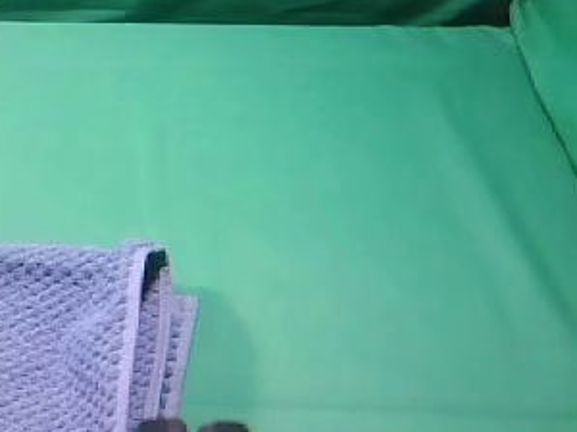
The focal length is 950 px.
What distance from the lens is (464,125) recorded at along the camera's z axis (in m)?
0.685

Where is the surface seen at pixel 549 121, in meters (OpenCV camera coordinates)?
(0.181, -0.066, 0.691)

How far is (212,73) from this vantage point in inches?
28.21

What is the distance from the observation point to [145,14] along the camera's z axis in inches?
31.21

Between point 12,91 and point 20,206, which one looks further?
point 12,91

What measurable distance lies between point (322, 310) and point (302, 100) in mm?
194

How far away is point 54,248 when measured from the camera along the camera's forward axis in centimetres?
54.8

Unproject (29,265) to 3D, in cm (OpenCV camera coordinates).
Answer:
(-15.0, 2.9, 53.9)

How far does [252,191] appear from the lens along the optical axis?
0.632 metres

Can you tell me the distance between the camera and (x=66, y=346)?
510 mm

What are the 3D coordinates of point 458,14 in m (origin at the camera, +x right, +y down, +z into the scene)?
(0.137, -0.164, 0.791)

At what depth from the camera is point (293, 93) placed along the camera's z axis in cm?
70.4

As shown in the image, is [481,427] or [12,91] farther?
[12,91]

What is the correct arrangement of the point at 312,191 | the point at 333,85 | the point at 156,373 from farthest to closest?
the point at 333,85, the point at 312,191, the point at 156,373

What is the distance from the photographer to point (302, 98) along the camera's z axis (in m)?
0.699

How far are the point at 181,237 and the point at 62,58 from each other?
212mm

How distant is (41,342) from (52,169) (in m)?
0.163

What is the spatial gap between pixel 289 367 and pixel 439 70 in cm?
29.6

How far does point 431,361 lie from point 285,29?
0.324 m

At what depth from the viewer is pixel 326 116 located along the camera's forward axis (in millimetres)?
686

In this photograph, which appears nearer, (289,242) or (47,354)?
(47,354)

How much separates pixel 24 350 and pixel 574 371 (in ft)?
0.995

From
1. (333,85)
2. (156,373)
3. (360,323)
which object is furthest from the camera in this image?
(333,85)
